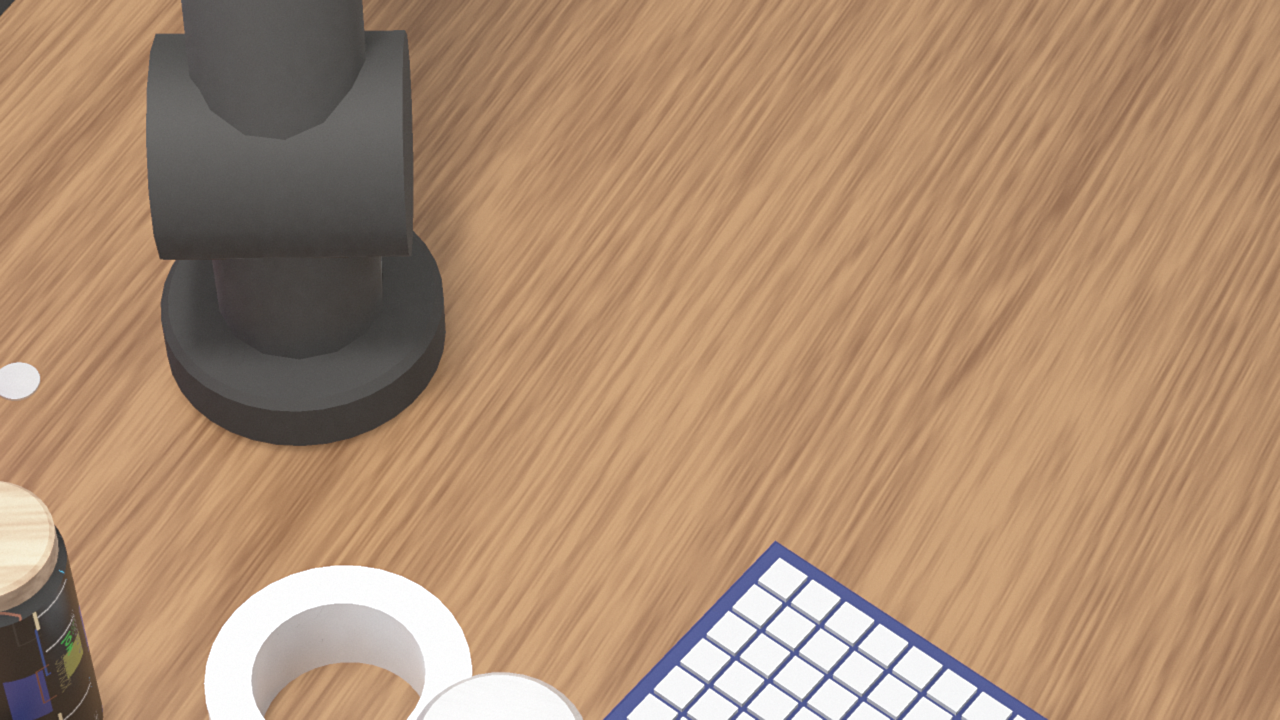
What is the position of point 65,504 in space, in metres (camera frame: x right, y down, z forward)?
(-0.270, 0.068, 1.472)

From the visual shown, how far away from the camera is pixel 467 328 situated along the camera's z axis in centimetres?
154.1

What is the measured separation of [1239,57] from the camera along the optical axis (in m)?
1.66

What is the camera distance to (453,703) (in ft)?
4.19

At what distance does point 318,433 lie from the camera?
148.4 centimetres

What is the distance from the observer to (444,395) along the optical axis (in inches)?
59.64

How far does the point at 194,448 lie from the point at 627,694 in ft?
0.83

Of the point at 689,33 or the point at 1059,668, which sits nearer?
the point at 1059,668

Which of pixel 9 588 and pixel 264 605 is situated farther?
pixel 264 605

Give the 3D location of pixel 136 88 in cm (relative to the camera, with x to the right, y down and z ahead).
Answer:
(-26.4, -14.2, 163.9)

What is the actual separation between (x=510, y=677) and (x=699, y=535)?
203mm

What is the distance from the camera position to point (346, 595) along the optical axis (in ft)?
4.54

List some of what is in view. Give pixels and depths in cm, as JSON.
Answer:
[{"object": "coin", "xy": [18, 381], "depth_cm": 151.5}]

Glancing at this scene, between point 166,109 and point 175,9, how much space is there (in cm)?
31.4

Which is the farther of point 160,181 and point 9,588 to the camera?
point 160,181

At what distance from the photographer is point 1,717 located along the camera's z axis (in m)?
1.33

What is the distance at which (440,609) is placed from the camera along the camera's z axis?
138.0 centimetres

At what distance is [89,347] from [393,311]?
15.5cm
